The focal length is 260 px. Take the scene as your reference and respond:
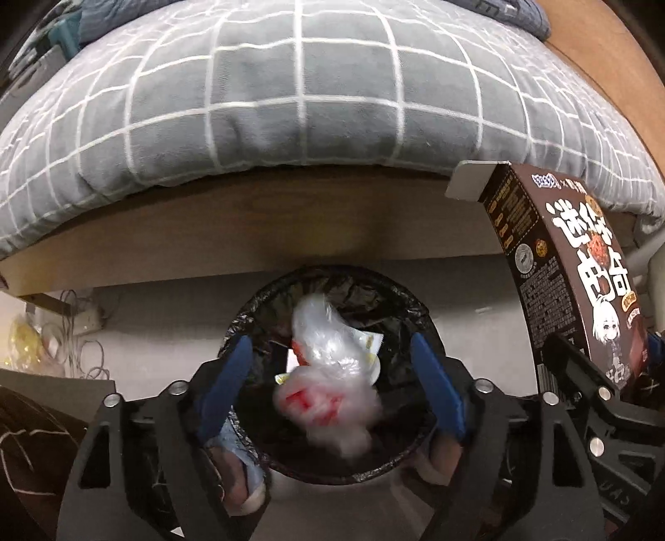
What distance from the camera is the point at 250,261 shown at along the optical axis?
291 mm

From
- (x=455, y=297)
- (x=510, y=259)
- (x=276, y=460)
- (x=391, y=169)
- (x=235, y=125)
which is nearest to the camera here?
(x=235, y=125)

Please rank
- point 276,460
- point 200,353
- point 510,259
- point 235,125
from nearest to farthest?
point 235,125 < point 510,259 < point 276,460 < point 200,353

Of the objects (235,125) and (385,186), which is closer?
(235,125)

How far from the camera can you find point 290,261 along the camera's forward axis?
0.999 ft

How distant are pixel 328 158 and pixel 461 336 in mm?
579

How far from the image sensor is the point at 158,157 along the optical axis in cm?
10.2

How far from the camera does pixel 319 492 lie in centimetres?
40.6

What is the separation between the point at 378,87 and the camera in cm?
9.9

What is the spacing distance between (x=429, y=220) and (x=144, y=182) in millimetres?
244

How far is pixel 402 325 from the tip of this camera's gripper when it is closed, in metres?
0.23

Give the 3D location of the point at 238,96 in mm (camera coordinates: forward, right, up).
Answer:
(96, -44, 85)

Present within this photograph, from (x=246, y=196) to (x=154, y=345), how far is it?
1.807 ft

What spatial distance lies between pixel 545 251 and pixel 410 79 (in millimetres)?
112

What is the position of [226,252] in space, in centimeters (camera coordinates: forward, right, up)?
(26.0, -11.1, 2.3)

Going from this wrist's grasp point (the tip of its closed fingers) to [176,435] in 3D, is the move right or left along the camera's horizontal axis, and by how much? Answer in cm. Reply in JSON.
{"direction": "left", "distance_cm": 3.9}

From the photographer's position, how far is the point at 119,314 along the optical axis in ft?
1.72

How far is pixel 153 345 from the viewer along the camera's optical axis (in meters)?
0.51

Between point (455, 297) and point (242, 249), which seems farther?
point (455, 297)

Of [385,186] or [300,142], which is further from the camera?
[385,186]

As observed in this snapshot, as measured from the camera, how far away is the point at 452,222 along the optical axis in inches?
9.60

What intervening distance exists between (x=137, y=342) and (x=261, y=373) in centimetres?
41.6

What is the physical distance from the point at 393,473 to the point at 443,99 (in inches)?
24.50

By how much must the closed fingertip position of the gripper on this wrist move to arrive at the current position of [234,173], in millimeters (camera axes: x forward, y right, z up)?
(24, -64, 102)

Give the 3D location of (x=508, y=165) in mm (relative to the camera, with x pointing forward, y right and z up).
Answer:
(118, 110, 66)

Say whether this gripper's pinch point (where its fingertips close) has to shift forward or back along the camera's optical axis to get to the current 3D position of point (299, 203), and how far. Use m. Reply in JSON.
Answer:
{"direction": "forward", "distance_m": 0.064}

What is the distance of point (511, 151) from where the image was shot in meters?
0.12
